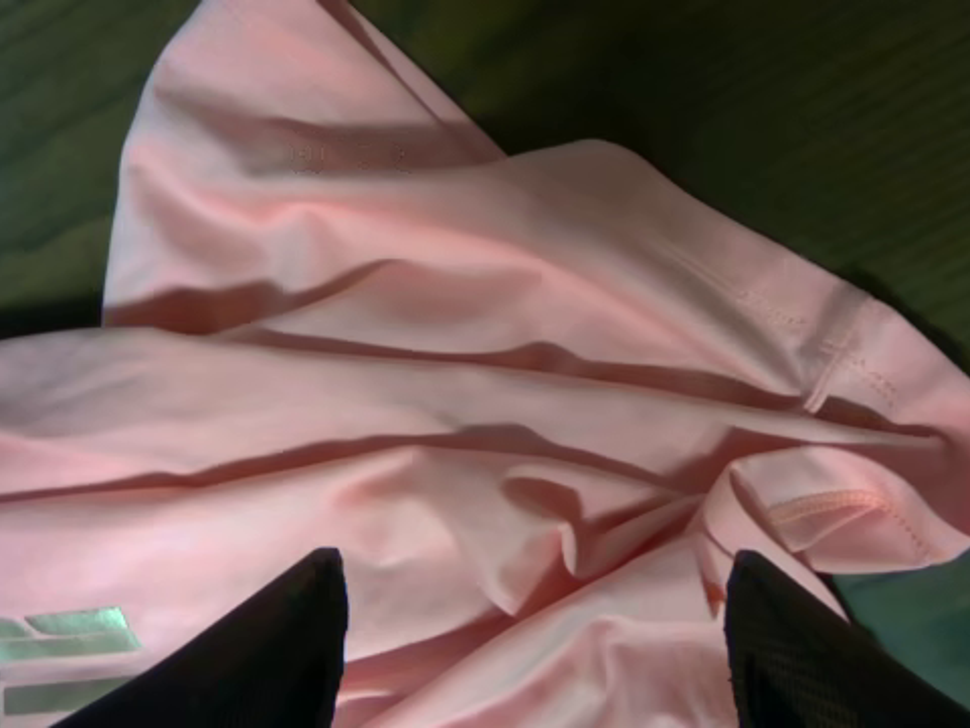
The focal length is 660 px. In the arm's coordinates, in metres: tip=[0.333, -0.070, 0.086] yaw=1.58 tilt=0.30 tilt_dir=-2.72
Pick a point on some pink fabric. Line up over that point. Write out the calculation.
Pink fabric: at (494, 377)
Going straight down, the gripper lands at: (577, 434)
Gap right in the picture ≈ -0.024 m
Gap up in the picture ≈ 0.016 m
Picture right, in the arm's axes = (cos(yaw), sin(yaw)) = (cos(1.58), sin(1.58)) = (-0.009, 1.000)
Picture up, in the arm's axes = (-sin(yaw), cos(yaw)) = (-1.000, -0.009)
Move = gap right × picture right + gap up × picture up = -0.024 × (-0.009, 1.000) + 0.016 × (-1.000, -0.009) = (-0.016, -0.024) m
Target = tip + move = (0.333, -0.070) + (-0.016, -0.024) = (0.317, -0.094) m
Distance to move = √((-0.016)² + (-0.024)²) = 0.029 m
Lined up to begin with (within 0.02 m)? 0.029 ≥ 0.02, so no
